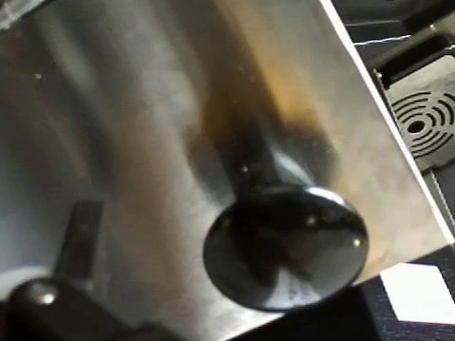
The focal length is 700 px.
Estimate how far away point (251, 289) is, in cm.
16.5
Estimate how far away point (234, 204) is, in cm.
15.8
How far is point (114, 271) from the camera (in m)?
0.183
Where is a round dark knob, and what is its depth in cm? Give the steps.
Location: (287, 241)
Endpoints: (205, 266), (364, 226)
Apparent size = sqrt((364 - 205)^2 + (266 - 226)^2) = 164 px
Real size ≈ 3.7 cm
Depth = focal length * real size / apparent size = 700 * 3.7 / 164 = 15.8 cm
